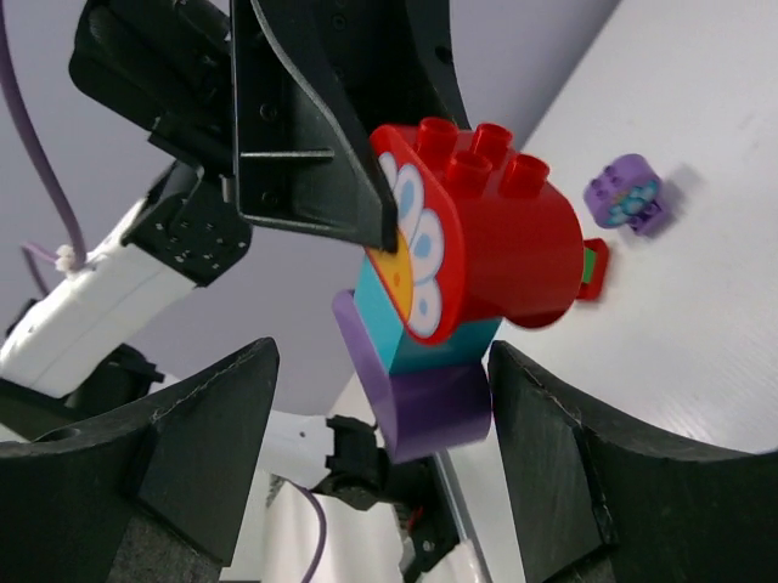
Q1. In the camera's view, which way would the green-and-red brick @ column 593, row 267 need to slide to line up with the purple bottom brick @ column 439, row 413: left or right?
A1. Left

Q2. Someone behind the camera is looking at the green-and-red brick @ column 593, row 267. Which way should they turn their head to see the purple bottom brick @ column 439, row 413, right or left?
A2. Left

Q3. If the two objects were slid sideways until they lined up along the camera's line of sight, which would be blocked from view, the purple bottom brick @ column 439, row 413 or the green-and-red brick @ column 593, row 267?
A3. The green-and-red brick

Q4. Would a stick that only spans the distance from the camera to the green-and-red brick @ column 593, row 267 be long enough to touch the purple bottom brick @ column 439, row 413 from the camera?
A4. Yes

